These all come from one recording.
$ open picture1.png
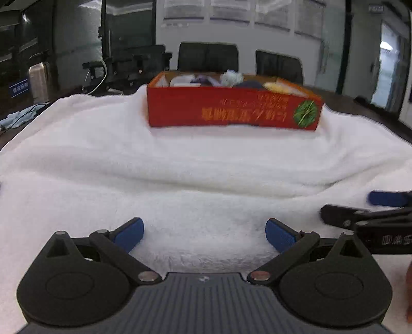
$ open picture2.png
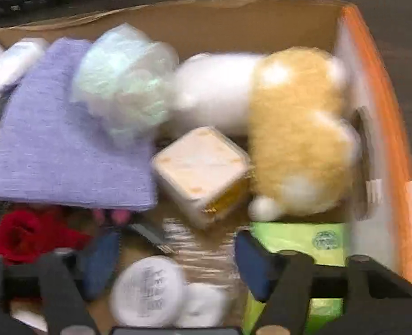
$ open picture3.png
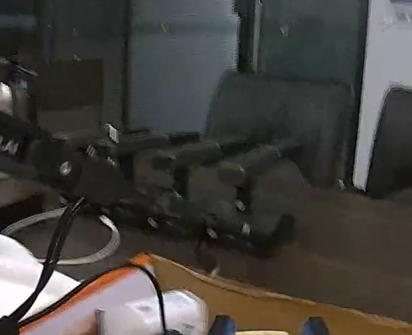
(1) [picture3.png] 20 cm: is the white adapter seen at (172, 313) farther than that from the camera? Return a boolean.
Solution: True
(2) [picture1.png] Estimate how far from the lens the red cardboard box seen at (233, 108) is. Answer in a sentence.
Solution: Measured from the camera, the red cardboard box seen at (233, 108) is 29.3 cm away.
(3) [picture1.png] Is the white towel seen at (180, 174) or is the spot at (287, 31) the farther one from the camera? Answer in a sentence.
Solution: Comparing how far the white towel seen at (180, 174) and the spot at (287, 31) are from the camera, the farther is the spot at (287, 31).
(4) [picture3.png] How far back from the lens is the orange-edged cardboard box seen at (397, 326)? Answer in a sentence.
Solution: The image puts the orange-edged cardboard box seen at (397, 326) at a depth of 33.7 cm.
